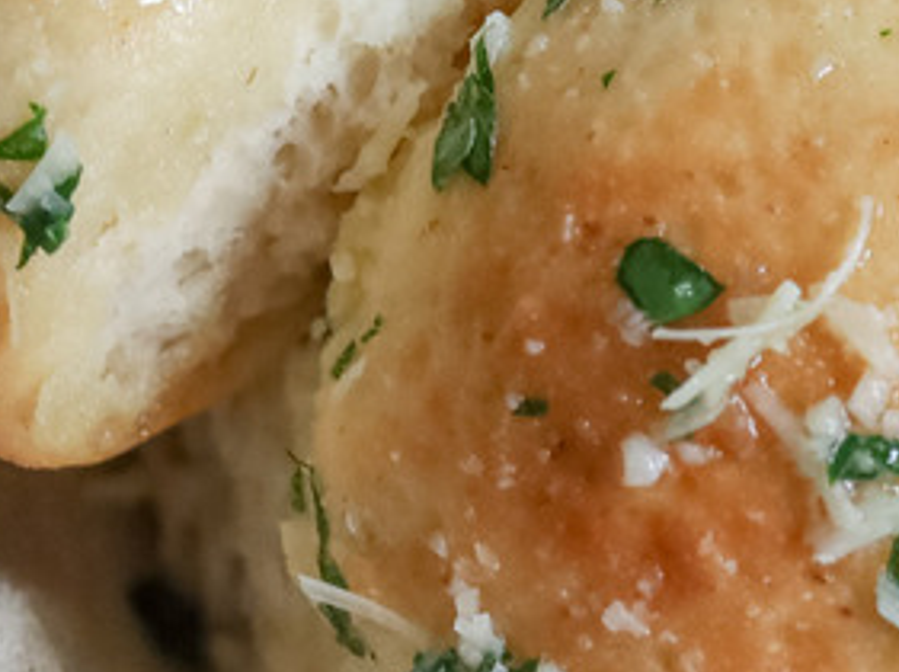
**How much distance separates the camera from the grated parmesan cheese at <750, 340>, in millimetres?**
Around 179 mm.

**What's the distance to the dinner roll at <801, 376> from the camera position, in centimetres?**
Approximately 18 cm.

